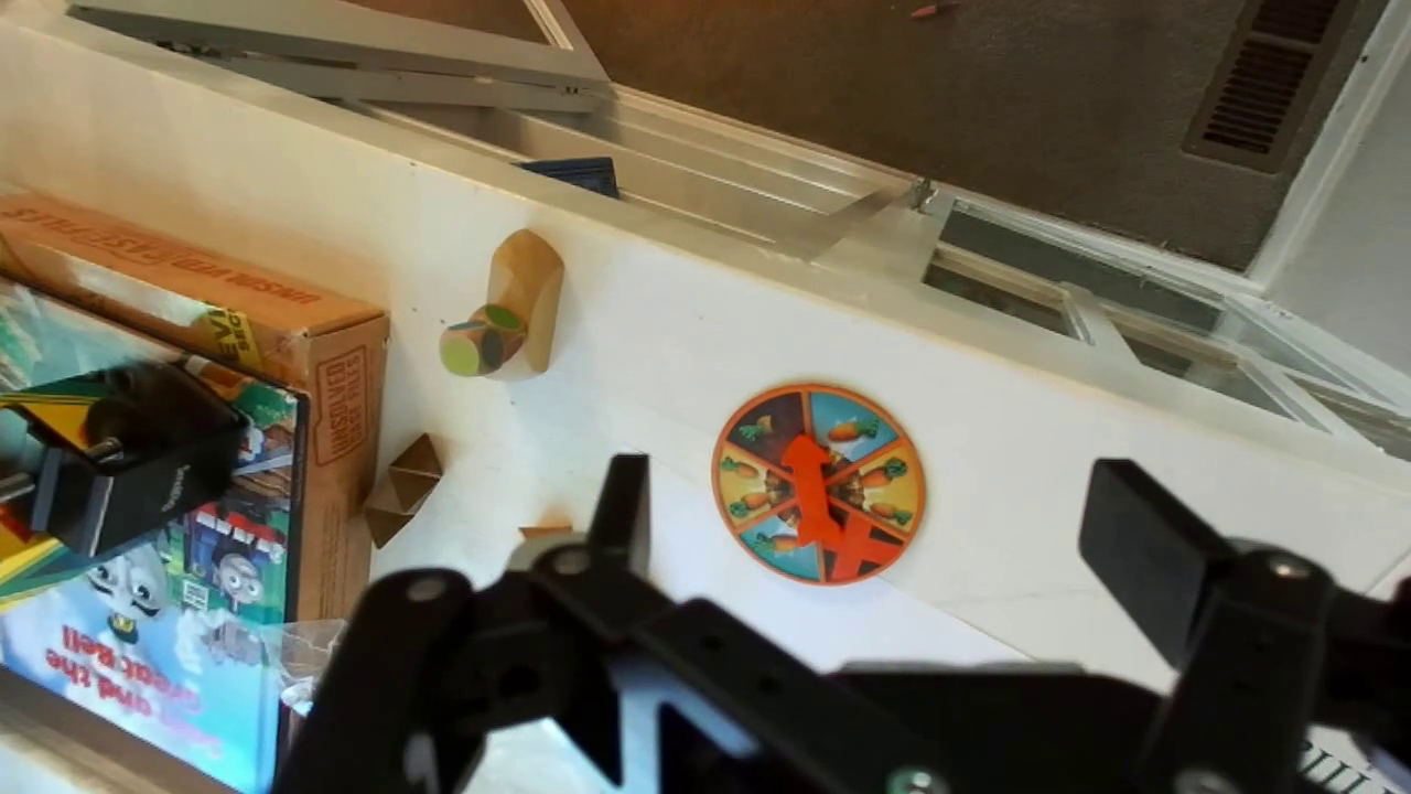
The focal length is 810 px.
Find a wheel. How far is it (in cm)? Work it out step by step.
Position in the image: (886, 485)
Edges: (712, 484), (924, 484)
Size in the image = 924 − 712 = 212 px
Physical size ≈ 9.5 cm
Depth = focal length × physical size ÷ size in the image = 810 × 9.5 ÷ 212 = 36.3 cm
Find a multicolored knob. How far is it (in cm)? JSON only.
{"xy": [485, 341], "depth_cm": 32.4}
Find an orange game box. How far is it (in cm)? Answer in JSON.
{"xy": [341, 386], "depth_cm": 38.4}
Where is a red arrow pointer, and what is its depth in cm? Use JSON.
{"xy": [812, 495], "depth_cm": 35.7}
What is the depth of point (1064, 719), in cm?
8.8
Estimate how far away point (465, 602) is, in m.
0.106
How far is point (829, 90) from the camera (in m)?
1.302
